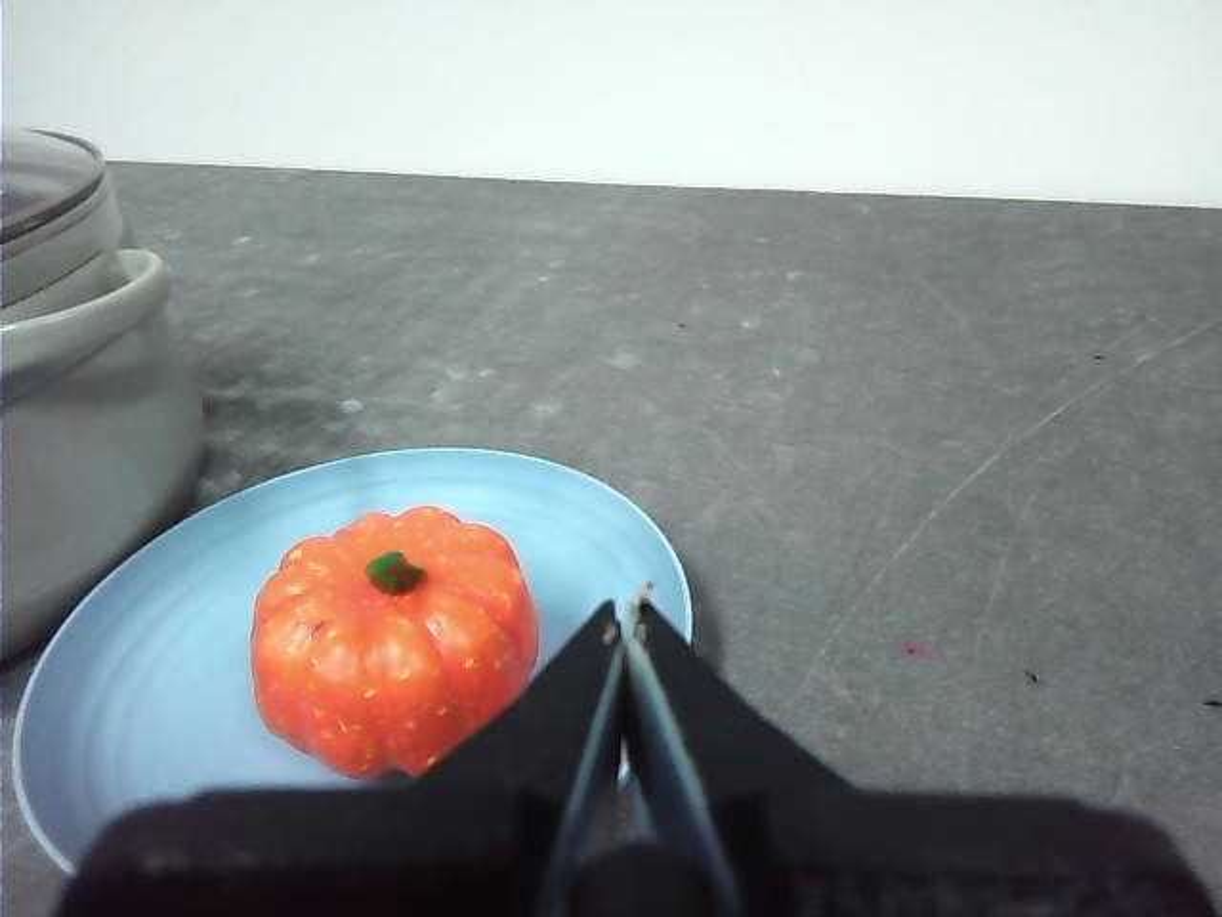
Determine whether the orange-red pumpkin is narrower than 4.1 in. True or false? True
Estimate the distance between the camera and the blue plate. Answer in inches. 10.9 in
